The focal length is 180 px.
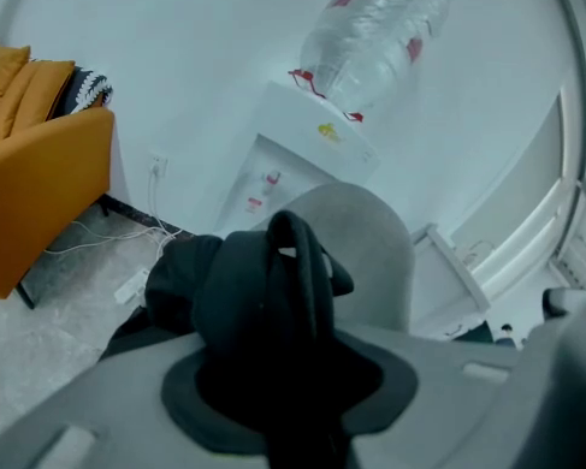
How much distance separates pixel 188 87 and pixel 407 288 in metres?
0.790

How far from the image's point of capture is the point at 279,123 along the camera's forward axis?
296mm

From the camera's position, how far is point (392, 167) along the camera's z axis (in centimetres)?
67.4

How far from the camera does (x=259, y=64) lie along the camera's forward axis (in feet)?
1.325

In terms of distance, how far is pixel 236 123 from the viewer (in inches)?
20.03

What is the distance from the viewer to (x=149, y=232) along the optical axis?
744 millimetres

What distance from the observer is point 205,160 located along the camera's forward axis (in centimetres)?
57.8

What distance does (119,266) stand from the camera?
567mm

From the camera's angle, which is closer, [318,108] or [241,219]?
[318,108]

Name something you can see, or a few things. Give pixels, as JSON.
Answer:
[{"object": "water dispenser", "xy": [301, 154]}]

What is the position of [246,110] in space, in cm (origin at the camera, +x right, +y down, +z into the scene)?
(-14.0, -38.9, 48.5)

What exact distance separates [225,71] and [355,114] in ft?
1.306

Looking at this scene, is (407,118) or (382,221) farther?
(407,118)

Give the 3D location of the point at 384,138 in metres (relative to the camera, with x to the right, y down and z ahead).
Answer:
(0.343, -0.350, 0.594)

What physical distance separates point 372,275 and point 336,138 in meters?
0.277

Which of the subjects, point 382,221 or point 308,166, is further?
point 308,166

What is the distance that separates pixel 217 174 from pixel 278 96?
1.436 feet

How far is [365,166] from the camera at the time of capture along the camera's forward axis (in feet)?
1.242
